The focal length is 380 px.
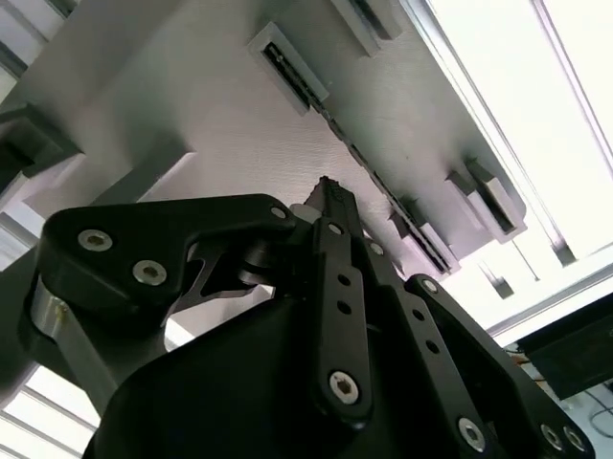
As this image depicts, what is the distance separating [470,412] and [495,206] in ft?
0.442

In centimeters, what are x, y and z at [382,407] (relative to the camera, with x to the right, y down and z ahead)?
(1.5, 3.5, 7.3)

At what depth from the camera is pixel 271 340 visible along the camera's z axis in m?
0.077

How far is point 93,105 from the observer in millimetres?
179

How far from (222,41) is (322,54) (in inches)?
1.74

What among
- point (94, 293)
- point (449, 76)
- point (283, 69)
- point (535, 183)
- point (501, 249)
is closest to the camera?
point (94, 293)

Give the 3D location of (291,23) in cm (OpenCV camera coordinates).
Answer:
(-0.6, -8.7, 16.2)

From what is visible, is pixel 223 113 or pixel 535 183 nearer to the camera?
pixel 223 113

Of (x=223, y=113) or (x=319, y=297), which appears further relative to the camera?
(x=223, y=113)

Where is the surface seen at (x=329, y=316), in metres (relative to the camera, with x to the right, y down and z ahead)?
(0.005, 0.019, 0.080)

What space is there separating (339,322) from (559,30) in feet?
0.567

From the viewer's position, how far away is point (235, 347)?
7.1cm

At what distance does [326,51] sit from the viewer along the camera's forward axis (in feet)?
0.548

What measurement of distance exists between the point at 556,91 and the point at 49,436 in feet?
1.413

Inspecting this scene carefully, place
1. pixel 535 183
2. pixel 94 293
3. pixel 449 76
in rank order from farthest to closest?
pixel 535 183 > pixel 449 76 > pixel 94 293

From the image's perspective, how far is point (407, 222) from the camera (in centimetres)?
17.5

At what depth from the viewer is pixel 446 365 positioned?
0.083m

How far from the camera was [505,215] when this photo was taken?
18.3 cm

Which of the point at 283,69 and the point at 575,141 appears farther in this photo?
the point at 575,141

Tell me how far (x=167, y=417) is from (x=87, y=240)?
0.040 meters

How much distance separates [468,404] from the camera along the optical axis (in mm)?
74

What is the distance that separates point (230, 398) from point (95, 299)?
0.105 feet

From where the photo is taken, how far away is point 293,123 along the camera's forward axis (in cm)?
18.2
